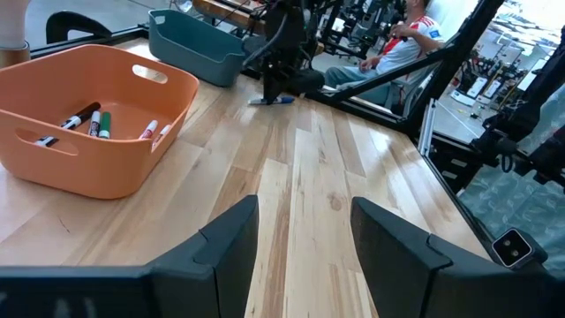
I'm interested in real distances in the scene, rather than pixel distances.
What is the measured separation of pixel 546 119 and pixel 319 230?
33.98 inches

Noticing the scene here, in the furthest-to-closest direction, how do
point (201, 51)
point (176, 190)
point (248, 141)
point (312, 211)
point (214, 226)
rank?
point (201, 51)
point (248, 141)
point (312, 211)
point (176, 190)
point (214, 226)

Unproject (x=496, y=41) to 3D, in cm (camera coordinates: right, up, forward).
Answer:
(226.0, 129.4, 301.5)

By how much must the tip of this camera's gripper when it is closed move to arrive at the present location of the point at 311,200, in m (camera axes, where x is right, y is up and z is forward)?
(0.026, -0.032, 0.279)

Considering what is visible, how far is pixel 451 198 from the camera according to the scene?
1.779ft

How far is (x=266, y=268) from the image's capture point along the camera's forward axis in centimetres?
27.5

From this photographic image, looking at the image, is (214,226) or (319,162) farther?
(319,162)

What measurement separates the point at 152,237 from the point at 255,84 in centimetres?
50.3

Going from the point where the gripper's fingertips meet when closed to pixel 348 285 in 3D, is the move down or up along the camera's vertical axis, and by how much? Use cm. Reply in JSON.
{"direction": "down", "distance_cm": 10.8}

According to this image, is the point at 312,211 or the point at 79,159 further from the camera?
the point at 312,211

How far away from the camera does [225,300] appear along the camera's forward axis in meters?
0.063

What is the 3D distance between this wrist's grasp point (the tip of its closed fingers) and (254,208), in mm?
26

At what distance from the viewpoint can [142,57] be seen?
1.241 feet

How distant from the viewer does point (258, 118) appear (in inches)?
21.27

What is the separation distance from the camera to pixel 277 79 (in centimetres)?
55.3

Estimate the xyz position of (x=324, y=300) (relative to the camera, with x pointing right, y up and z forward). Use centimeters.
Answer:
(3.7, -13.0, 26.8)

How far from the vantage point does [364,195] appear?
1.458 feet

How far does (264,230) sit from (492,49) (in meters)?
3.775

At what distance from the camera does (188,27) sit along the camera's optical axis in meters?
0.676

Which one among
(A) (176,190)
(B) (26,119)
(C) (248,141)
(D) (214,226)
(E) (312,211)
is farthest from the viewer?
(C) (248,141)

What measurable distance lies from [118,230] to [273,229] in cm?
15.1

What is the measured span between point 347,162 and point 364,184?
61mm

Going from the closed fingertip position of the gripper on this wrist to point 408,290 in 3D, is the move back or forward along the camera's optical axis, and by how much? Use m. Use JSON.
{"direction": "back", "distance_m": 0.040}

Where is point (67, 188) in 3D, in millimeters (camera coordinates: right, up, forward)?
(-197, -24, 256)

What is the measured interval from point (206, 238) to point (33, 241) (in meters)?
0.234

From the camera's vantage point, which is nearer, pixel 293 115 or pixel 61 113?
pixel 61 113

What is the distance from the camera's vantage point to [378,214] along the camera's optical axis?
3.50 inches
